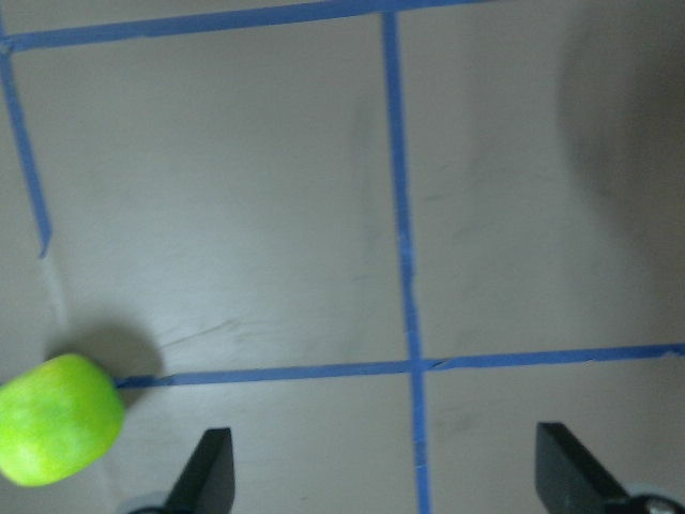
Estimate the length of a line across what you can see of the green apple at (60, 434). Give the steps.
Physical size ~ 6.9 cm
Opposite edges: (29, 371), (78, 470)
Size in the image = sqrt((78 - 29)**2 + (470 - 371)**2) = 110 px
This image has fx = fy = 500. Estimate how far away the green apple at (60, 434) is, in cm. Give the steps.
Distance = focal length * physical size / size in the image = 500 * 6.9 / 110 = 31.4 cm
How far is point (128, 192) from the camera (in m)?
0.326
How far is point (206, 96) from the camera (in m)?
0.309
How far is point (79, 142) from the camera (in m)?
0.319
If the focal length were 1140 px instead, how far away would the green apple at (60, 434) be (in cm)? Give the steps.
Distance = focal length * physical size / size in the image = 1140 * 6.9 / 110 = 71.5 cm
